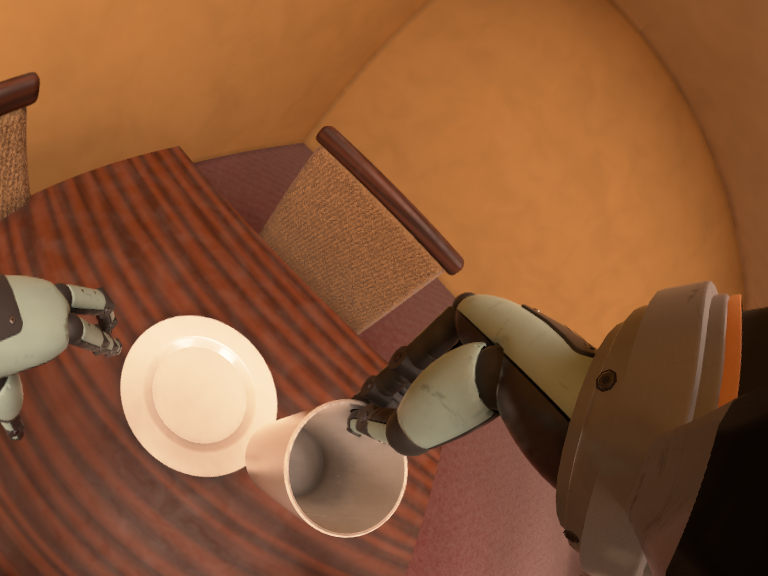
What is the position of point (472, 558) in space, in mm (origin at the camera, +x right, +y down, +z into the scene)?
(566, 1730, 1241)

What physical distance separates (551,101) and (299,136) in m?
2.33

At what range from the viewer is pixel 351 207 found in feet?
2.33

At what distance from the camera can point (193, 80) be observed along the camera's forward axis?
0.98 m

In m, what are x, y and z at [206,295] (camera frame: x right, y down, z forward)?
(-0.327, 0.014, 0.471)

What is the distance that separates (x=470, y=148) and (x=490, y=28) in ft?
3.78

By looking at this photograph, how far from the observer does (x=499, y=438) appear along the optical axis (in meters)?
2.16

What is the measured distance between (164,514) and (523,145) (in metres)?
2.83

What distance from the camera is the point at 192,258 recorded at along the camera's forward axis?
484 millimetres

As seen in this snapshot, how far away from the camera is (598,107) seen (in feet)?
5.49

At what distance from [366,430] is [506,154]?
8.603ft

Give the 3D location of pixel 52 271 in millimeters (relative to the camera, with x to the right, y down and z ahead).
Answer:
(-544, -27, 254)

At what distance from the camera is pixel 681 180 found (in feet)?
5.24

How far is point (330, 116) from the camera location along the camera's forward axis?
2.48 meters

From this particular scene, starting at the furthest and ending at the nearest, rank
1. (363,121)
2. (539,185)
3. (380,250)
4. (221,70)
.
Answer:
1. (363,121)
2. (539,185)
3. (221,70)
4. (380,250)

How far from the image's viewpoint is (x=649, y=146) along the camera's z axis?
1.62 metres

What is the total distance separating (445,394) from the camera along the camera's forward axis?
0.07 meters

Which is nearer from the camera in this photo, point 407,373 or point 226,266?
point 407,373

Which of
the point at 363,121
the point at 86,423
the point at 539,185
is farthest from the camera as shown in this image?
the point at 363,121

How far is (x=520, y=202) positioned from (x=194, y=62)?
2589 millimetres

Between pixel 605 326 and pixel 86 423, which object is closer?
pixel 86 423

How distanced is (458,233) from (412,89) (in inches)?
55.44

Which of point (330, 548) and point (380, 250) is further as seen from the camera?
point (380, 250)
